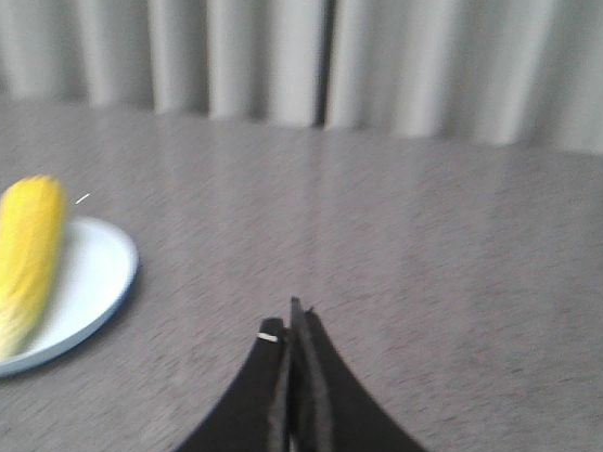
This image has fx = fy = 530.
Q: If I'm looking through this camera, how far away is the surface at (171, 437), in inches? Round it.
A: 13 in
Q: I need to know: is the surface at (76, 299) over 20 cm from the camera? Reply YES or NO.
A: YES
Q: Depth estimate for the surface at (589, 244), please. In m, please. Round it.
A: 0.53 m
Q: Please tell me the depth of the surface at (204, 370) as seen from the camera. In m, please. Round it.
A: 0.38 m
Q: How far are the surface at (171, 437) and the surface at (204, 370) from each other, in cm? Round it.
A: 6 cm
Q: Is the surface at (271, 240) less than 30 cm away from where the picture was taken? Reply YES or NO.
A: NO
